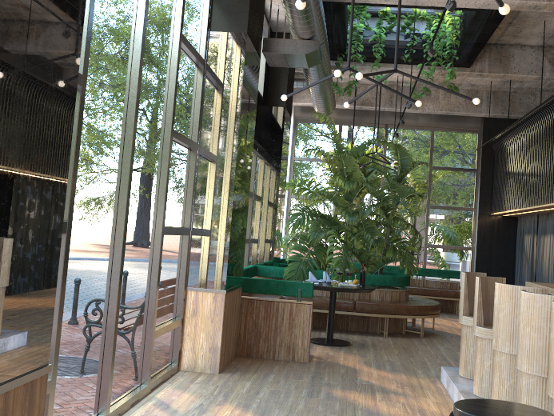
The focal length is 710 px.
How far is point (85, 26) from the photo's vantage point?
12.9ft

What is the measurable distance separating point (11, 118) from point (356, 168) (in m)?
8.99

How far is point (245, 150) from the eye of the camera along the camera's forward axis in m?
7.36

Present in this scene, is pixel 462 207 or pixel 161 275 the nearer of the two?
pixel 161 275

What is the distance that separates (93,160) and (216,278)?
269 centimetres

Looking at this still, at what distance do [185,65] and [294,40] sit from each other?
1819 mm

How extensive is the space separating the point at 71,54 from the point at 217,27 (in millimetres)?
4238

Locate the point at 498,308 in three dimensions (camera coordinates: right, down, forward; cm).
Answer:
(161, 73, 515)

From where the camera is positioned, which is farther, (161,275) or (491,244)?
(491,244)

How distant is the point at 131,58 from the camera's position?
16.1 feet

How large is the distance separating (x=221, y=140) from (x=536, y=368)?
372 centimetres

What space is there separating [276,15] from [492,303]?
5633mm

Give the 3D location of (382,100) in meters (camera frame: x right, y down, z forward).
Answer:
(2.11, -2.15, 14.06)

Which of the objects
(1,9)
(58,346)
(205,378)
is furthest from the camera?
(205,378)

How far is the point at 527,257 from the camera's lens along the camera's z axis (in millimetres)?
13070

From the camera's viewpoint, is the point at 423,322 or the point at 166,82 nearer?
the point at 166,82

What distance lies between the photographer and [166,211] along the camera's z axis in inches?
242

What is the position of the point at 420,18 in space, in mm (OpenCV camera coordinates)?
(2102, -2768, 10214)

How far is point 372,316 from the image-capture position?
10001mm

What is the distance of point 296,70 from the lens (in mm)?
13453

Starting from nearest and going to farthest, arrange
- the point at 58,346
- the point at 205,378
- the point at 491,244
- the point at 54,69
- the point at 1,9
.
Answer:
the point at 1,9 < the point at 54,69 < the point at 58,346 < the point at 205,378 < the point at 491,244

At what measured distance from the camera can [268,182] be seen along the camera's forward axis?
35.5ft

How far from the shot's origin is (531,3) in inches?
290
